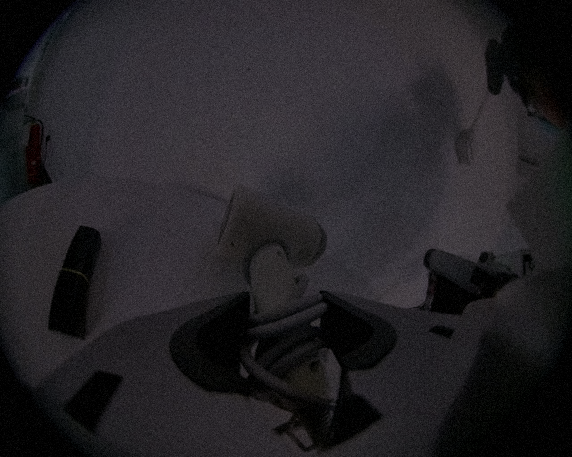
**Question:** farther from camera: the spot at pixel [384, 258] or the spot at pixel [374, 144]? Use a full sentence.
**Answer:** From the camera's viewpoint, the farther of the spot at pixel [384, 258] and the spot at pixel [374, 144] is the spot at pixel [384, 258].

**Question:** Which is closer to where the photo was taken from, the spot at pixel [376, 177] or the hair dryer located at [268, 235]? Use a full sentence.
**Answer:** The spot at pixel [376, 177] and the hair dryer located at [268, 235] differ in depth, and the closer of them is the hair dryer located at [268, 235].

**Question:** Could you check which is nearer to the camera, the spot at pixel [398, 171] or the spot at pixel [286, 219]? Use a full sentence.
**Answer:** Between the spot at pixel [398, 171] and the spot at pixel [286, 219], the one that comes first in depth is the spot at pixel [286, 219].

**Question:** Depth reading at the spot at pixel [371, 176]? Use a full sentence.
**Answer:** The spot at pixel [371, 176] sits 25.9 cm from the camera.

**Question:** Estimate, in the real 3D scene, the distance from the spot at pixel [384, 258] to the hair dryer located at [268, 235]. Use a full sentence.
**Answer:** In the real scene, the spot at pixel [384, 258] and the hair dryer located at [268, 235] are separated by 43.7 cm, point to point.

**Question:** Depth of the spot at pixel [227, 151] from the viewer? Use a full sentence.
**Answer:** The z-distance from the camera to the spot at pixel [227, 151] is 23.2 cm.

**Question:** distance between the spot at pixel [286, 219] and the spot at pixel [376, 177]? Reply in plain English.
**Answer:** Straight-line distance, the spot at pixel [286, 219] to the spot at pixel [376, 177]: 26.5 cm.

